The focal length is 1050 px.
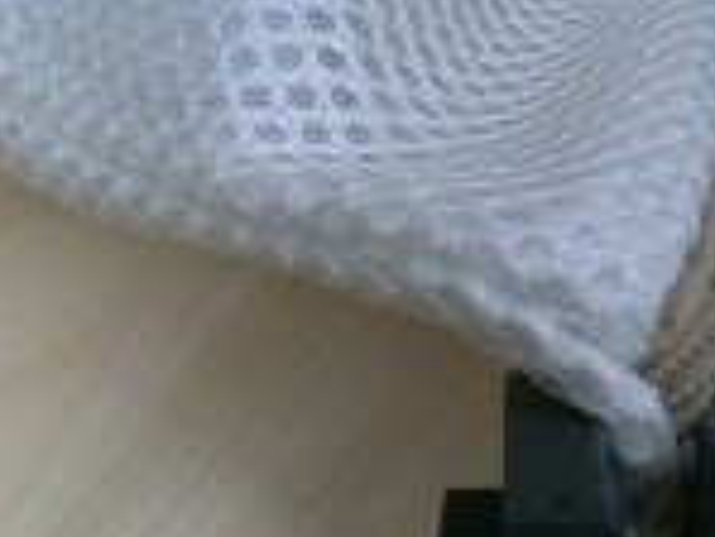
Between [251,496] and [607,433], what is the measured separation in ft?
0.25

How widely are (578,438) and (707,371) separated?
15 mm

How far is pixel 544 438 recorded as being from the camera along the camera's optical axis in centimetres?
8.6

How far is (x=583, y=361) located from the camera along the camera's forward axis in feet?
0.28

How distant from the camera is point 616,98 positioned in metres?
0.10

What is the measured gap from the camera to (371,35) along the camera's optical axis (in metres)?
0.11

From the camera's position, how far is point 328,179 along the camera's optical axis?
0.10 meters

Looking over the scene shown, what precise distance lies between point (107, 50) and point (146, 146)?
0.01 metres

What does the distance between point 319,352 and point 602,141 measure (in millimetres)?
79

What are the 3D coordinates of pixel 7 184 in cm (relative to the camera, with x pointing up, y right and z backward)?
(1.3, -5.6, -18.7)

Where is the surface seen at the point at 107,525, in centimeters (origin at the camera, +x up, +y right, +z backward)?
(-3.6, -3.4, -15.1)

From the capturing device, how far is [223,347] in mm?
165

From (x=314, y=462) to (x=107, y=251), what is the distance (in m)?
0.05

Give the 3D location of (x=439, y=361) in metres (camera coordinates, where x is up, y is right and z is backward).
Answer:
(-0.014, 0.013, -0.160)

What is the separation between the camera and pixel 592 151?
92 millimetres

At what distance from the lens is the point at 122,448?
0.16 meters

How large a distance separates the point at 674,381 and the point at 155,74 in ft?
0.23

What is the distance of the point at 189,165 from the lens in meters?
0.11
